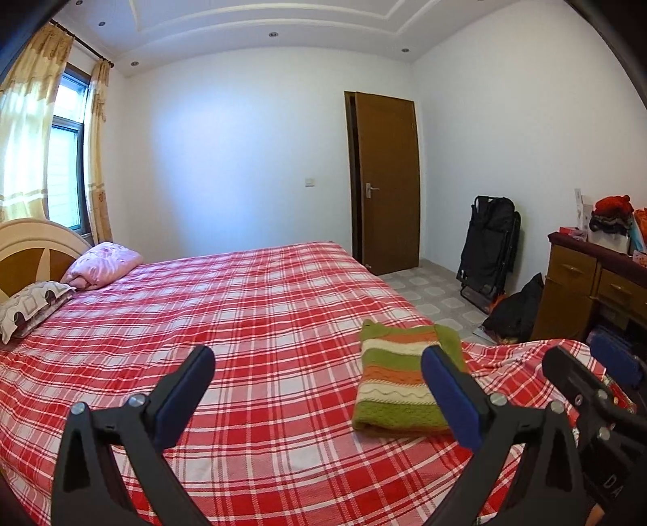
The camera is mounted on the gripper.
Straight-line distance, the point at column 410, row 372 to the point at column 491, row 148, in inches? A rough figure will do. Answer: About 84 inches.
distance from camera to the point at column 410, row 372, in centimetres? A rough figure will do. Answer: About 37 centimetres.
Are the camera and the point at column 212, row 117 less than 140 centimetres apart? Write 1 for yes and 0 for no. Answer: 0
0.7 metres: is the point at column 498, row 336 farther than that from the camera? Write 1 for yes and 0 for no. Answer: 1
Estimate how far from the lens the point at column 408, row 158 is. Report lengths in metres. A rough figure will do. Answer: About 2.37 metres.
